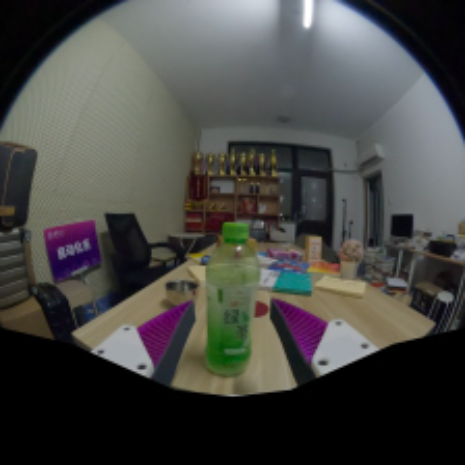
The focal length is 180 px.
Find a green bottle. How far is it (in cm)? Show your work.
Position in the image: (233, 270)
Opposite edges: (208, 298), (254, 298)
Apparent span = 254 - 208 = 46 px
Physical span ~ 4.9 cm
Depth = focal length * physical span / apparent span = 180 * 4.9 / 46 = 19.2 cm
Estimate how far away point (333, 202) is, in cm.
333.1
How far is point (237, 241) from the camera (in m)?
0.20
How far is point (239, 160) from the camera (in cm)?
334.2
